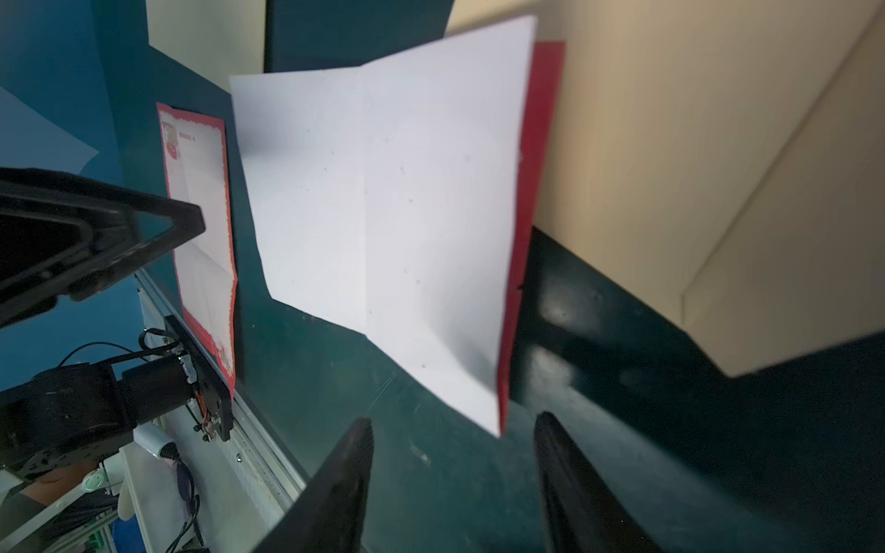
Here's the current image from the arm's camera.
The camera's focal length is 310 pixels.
Prompt: Could you tell me how far to the left or right the paper @ column 379, row 150 is from the fingers?
Response: left: 2.7 cm

Prompt: what's the forward distance to the paper @ column 379, row 150 from the fingertips along the tool axis
Response: approximately 7.1 cm

